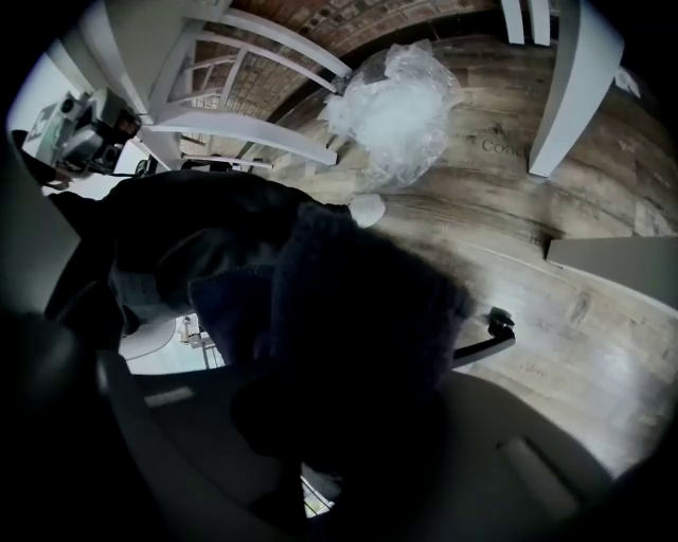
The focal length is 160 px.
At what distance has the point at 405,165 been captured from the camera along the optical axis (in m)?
0.439

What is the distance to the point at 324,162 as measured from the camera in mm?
637

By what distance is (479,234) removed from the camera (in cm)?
33.6

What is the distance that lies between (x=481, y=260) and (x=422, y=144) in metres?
0.379

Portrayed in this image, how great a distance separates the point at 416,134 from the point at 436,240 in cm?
33.6

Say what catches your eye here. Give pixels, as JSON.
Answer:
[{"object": "crumpled plastic bag", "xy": [398, 107]}, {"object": "floor", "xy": [550, 211]}]

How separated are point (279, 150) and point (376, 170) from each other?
1027 millimetres

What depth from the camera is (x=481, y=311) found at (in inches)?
13.78

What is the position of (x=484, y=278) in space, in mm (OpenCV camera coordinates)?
(381, 25, 340)

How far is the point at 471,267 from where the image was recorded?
0.362 meters

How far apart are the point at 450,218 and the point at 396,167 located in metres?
0.242

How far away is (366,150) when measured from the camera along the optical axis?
21.31 inches

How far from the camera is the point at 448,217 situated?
1.272 feet

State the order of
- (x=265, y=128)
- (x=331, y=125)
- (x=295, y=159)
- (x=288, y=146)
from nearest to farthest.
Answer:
1. (x=265, y=128)
2. (x=288, y=146)
3. (x=331, y=125)
4. (x=295, y=159)

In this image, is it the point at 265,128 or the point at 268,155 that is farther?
the point at 268,155

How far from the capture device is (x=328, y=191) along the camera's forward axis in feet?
2.354

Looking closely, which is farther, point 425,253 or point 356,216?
point 356,216

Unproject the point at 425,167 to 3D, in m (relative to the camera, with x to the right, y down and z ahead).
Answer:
(0.253, -0.306, 0.399)
